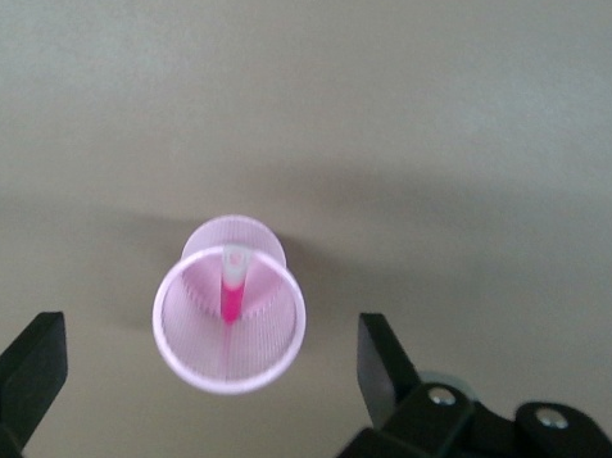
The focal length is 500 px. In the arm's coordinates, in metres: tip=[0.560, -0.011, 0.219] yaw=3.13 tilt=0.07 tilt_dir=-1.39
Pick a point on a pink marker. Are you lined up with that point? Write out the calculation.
Pink marker: pixel (235, 255)
Where the gripper would land: (228, 260)
Offset right in the image ≈ 0.004 m
Offset up in the image ≈ 0.003 m
Image right, in the arm's axes = (cos(yaw), sin(yaw)) = (cos(3.13), sin(3.13)) = (-1.000, 0.012)
Image up, in the arm's axes = (-sin(yaw), cos(yaw)) = (-0.012, -1.000)
Move = offset right * image right + offset up * image up = 0.004 * (-1.000, 0.012) + 0.003 * (-0.012, -1.000) = (-0.004, -0.003) m
Target = tip + move = (0.560, -0.011) + (-0.004, -0.003) = (0.556, -0.014) m
Length of the move = sqrt((-0.004)^2 + (-0.003)^2) = 0.005 m
Lined up (within 0.02 m)? 0.005 < 0.02, so yes
